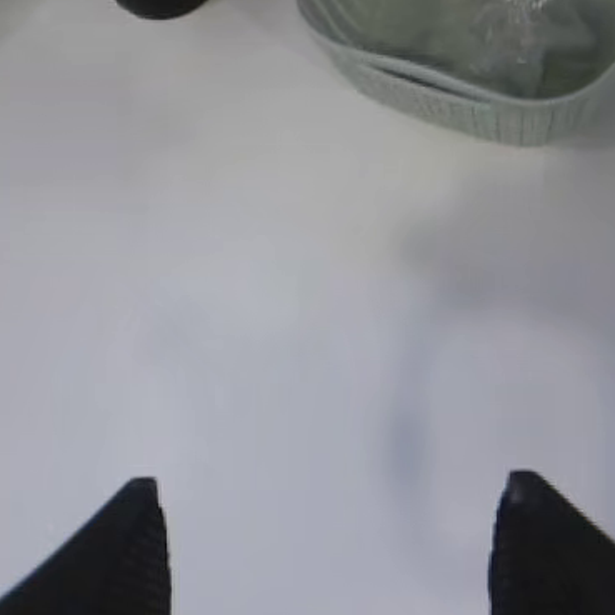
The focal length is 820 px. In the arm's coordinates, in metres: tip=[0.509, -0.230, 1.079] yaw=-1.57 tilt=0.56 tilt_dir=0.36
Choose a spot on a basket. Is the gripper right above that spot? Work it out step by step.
Basket: pixel (372, 7)
Spot straight below the gripper: (440, 429)
Error right in the picture ≈ -0.032 m
Error up in the picture ≈ 0.223 m
Picture right, in the arm's axes = (cos(yaw), sin(yaw)) = (cos(-1.57), sin(-1.57)) = (0.001, -1.000)
Picture up, in the arm's axes = (-sin(yaw), cos(yaw)) = (1.000, 0.001)
Move = error right × picture right + error up × picture up = -0.032 × (0.001, -1.000) + 0.223 × (1.000, 0.001) = (0.223, 0.032) m
Goal = tip + move = (0.509, -0.230) + (0.223, 0.032) = (0.732, -0.198) m
Length of the move = √(0.223² + 0.032²) = 0.225 m
Lined up (within 0.02 m)? 0.225 ≥ 0.02, so no
